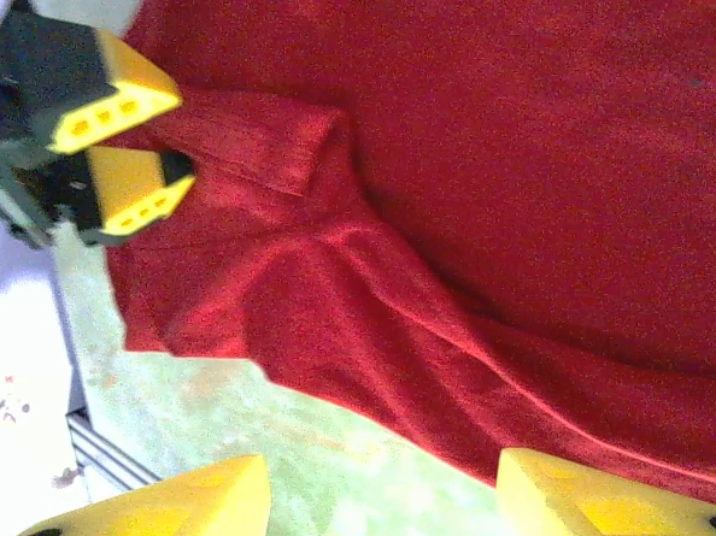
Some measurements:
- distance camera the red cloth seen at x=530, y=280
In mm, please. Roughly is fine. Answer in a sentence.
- The depth is 194 mm.
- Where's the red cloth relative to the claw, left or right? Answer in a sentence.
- It's right for the red cloth.
